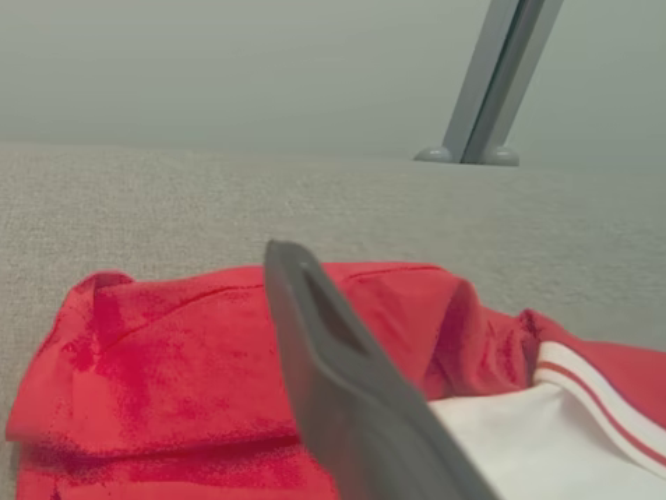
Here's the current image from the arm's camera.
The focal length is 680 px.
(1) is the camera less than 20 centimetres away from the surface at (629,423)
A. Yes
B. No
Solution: B
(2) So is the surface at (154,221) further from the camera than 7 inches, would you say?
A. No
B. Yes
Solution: B
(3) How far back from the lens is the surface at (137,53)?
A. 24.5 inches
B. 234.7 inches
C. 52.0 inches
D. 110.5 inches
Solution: A
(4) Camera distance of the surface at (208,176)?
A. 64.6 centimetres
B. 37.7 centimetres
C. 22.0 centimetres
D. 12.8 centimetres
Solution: B
